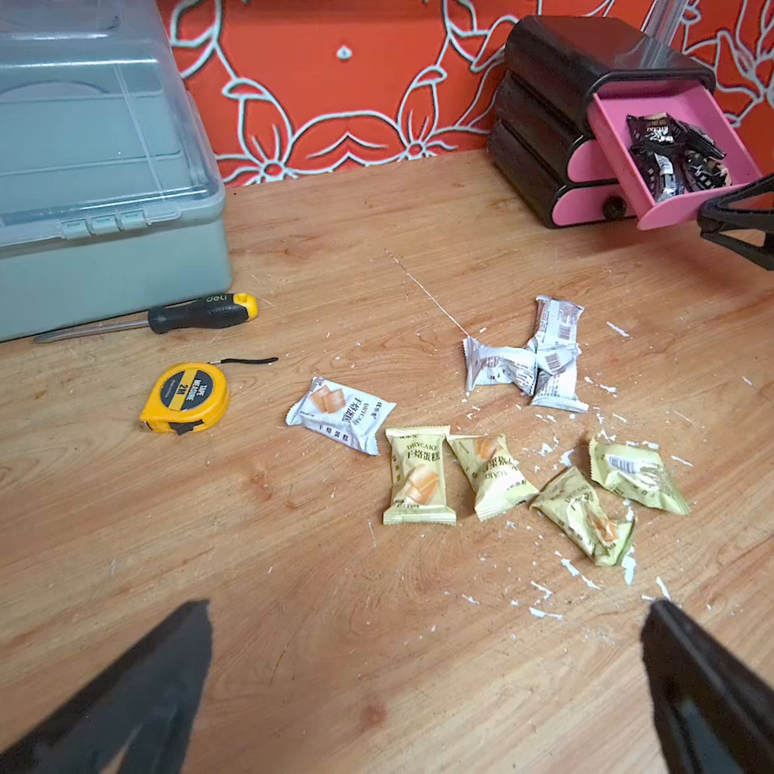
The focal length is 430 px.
Suppose I flip the picture like a mirror. Where does the yellow tape measure land relative to the white packet at (339, 412): left or right?
Answer:
right
If a vertical line is drawn on the image halfway between the yellow tape measure and the white packet at (339, 412), is the yellow tape measure to its left or right?
Answer:
left
